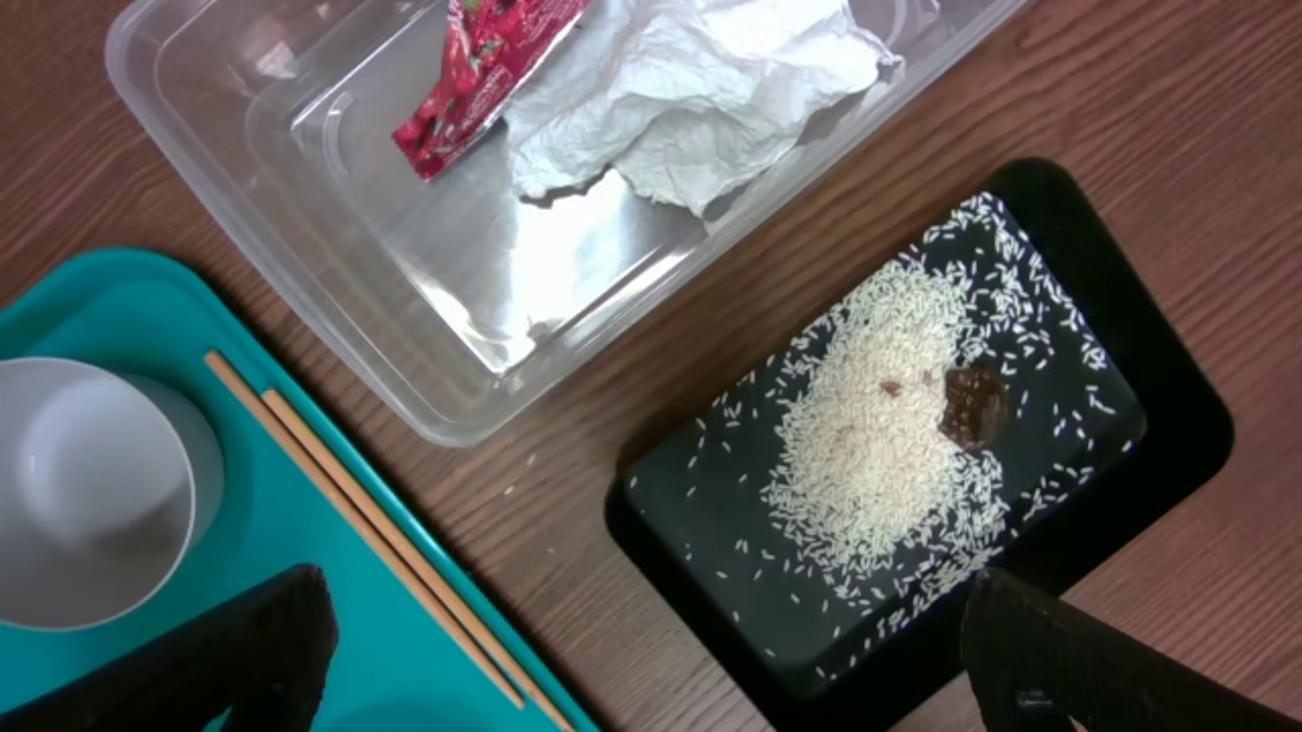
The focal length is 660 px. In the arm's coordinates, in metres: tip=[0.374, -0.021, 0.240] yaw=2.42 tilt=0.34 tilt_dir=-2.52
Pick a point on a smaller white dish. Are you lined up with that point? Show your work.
Smaller white dish: pixel (110, 450)
Spot straight below the gripper: (608, 383)
Gap right in the image ≈ -0.244 m
Gap up in the image ≈ -0.032 m
Image right, in the arm's axes = (cos(yaw), sin(yaw)) = (cos(2.42), sin(2.42)) = (-0.751, 0.661)
Image up, in the arm's axes = (-sin(yaw), cos(yaw)) = (-0.661, -0.751)
Move = gap right · image right + gap up · image up = -0.244 · (-0.751, 0.661) + (-0.032) · (-0.661, -0.751) = (0.204, -0.137) m
New position = tip + move = (0.374, -0.021) + (0.204, -0.137) = (0.578, -0.158) m
Length of the move = √(0.204² + (-0.137)²) = 0.246 m
Lined up (within 0.02 m)? 0.246 ≥ 0.02, so no
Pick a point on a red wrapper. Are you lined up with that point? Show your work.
Red wrapper: pixel (477, 64)
Spot straight below the gripper: (608, 383)
Gap right in the image ≈ -0.058 m
Gap up in the image ≈ 0.145 m
Image right, in the arm's axes = (cos(yaw), sin(yaw)) = (cos(2.42), sin(2.42)) = (-0.751, 0.661)
Image up, in the arm's axes = (-sin(yaw), cos(yaw)) = (-0.661, -0.751)
Move = gap right · image right + gap up · image up = -0.058 · (-0.751, 0.661) + 0.145 · (-0.661, -0.751) = (-0.052, -0.147) m
New position = tip + move = (0.374, -0.021) + (-0.052, -0.147) = (0.322, -0.168) m
Length of the move = √((-0.052)² + (-0.147)²) = 0.156 m
Lined up (within 0.02 m)? 0.156 ≥ 0.02, so no
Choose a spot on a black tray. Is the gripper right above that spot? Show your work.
Black tray: pixel (1064, 545)
Spot straight below the gripper: (608, 383)
Gap right in the image ≈ 0.244 m
Gap up in the image ≈ -0.085 m
Image right, in the arm's axes = (cos(yaw), sin(yaw)) = (cos(2.42), sin(2.42)) = (-0.751, 0.661)
Image up, in the arm's axes = (-sin(yaw), cos(yaw)) = (-0.661, -0.751)
Move = gap right · image right + gap up · image up = 0.244 · (-0.751, 0.661) + (-0.085) · (-0.661, -0.751) = (-0.127, 0.225) m
New position = tip + move = (0.374, -0.021) + (-0.127, 0.225) = (0.247, 0.204) m
Length of the move = √((-0.127)² + 0.225²) = 0.258 m
Lined up (within 0.02 m)? 0.258 ≥ 0.02, so no
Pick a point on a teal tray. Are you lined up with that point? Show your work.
Teal tray: pixel (125, 314)
Spot straight below the gripper: (608, 383)
Gap right in the image ≈ -0.236 m
Gap up in the image ≈ 0.035 m
Image right, in the arm's axes = (cos(yaw), sin(yaw)) = (cos(2.42), sin(2.42)) = (-0.751, 0.661)
Image up, in the arm's axes = (-sin(yaw), cos(yaw)) = (-0.661, -0.751)
Move = gap right · image right + gap up · image up = -0.236 · (-0.751, 0.661) + 0.035 · (-0.661, -0.751) = (0.154, -0.182) m
New position = tip + move = (0.374, -0.021) + (0.154, -0.182) = (0.528, -0.203) m
Length of the move = √(0.154² + (-0.182)²) = 0.238 m
Lined up (within 0.02 m)? 0.238 ≥ 0.02, so no
